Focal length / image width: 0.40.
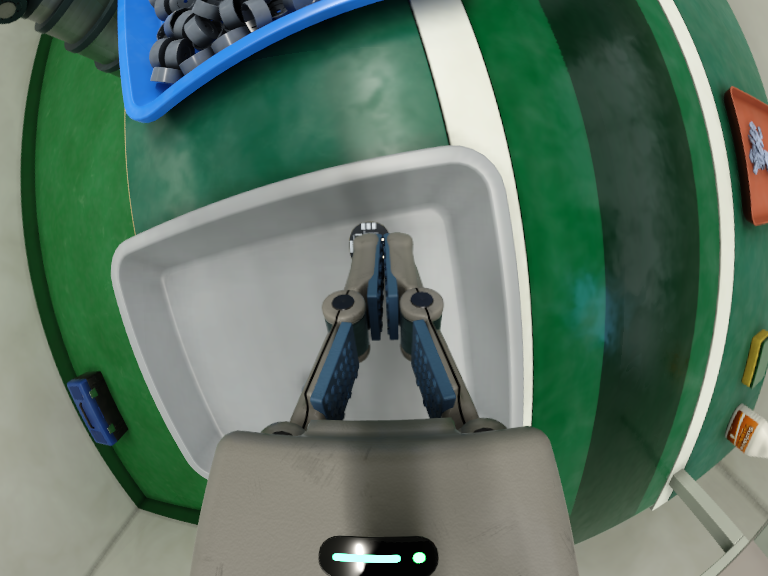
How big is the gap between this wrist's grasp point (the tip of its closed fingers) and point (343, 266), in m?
0.103

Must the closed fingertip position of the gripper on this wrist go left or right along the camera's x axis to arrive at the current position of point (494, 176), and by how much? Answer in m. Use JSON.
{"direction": "right", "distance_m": 0.071}

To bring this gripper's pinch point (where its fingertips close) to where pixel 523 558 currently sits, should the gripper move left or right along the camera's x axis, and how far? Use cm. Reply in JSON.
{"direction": "right", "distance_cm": 2.3}

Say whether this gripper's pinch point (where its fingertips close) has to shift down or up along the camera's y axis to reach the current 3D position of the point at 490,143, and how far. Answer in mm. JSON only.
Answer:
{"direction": "up", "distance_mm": 107}

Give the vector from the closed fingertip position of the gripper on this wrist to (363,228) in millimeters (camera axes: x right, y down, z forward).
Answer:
(-11, -24, 21)

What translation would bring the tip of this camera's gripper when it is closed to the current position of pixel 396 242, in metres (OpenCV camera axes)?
(0.005, -0.012, -0.006)

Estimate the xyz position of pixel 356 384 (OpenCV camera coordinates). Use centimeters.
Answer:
(-2.4, 8.3, 25.5)

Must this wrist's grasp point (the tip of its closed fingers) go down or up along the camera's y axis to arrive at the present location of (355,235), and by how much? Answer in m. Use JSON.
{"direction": "up", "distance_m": 0.020}

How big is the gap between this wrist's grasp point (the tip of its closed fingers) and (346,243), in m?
0.101

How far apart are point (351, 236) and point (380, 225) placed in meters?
0.016

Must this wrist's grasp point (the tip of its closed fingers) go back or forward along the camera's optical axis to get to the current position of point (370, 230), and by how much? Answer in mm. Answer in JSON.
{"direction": "forward", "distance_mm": 21}

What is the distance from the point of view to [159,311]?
0.235m

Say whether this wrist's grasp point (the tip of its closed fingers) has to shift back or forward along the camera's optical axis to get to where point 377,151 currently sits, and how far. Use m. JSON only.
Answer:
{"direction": "forward", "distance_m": 0.082}

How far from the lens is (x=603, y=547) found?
2.398ft

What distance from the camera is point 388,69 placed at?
0.203m

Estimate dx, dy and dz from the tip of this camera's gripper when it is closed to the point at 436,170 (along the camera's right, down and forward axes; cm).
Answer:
(3.4, -6.8, 4.9)

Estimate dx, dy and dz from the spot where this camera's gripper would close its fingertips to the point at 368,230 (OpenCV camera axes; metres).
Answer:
(-0.008, -0.023, 0.021)

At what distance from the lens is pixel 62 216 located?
37.85 inches
